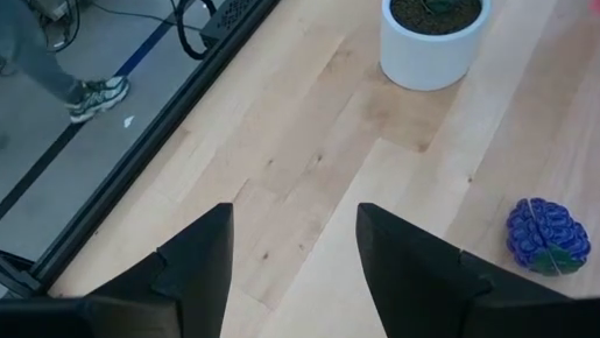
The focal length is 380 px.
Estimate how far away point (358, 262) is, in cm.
32.9
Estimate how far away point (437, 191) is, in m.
0.34
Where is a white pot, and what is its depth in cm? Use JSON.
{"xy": [425, 61], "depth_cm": 35.4}
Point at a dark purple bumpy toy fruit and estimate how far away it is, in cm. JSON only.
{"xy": [546, 237], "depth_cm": 26.4}
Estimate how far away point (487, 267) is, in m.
0.07
